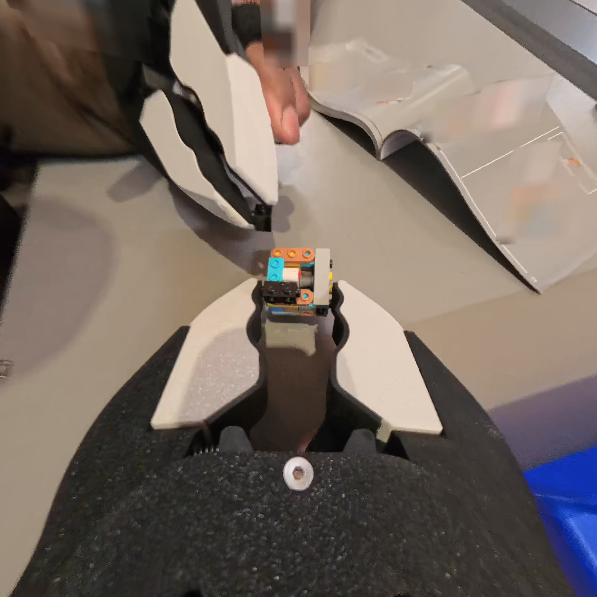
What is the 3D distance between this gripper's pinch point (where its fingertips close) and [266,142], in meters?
0.071

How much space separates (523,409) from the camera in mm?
144

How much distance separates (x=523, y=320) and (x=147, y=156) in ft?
0.837

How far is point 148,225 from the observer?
217 mm

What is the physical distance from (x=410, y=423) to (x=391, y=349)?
0.027m

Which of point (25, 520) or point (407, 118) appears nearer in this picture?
point (25, 520)

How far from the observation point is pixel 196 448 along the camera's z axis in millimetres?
61

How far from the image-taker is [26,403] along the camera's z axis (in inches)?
6.31

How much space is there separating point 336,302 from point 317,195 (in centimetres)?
13.9

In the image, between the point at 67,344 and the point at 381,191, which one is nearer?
the point at 67,344

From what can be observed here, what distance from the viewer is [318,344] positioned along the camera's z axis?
0.167 meters

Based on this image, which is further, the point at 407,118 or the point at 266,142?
the point at 407,118

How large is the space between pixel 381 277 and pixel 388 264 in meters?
0.013

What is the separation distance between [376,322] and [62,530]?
0.314ft

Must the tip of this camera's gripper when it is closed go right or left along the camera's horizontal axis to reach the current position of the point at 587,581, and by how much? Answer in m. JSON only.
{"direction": "right", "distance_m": 0.096}

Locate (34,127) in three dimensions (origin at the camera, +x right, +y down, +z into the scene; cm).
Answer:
(-24.5, -15.8, 23.2)

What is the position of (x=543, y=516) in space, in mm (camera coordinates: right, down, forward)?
(91, 81, 93)

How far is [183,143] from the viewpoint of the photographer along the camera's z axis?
4.83 inches

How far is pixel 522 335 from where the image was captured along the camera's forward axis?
0.162 m

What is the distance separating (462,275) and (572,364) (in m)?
0.080

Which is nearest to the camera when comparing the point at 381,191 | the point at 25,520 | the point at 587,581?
the point at 587,581

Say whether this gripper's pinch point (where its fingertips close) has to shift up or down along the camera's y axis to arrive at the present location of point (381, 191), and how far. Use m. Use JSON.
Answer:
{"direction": "up", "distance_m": 0.086}

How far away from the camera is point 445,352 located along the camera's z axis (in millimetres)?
160

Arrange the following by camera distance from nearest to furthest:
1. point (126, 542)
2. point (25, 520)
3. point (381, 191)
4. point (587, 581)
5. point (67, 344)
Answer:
1. point (126, 542)
2. point (587, 581)
3. point (25, 520)
4. point (67, 344)
5. point (381, 191)

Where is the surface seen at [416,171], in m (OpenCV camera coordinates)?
(0.107, -0.116, 0.228)

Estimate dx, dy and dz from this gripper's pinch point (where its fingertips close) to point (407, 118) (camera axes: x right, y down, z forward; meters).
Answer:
(0.102, -0.158, 0.087)

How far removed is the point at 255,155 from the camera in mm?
107
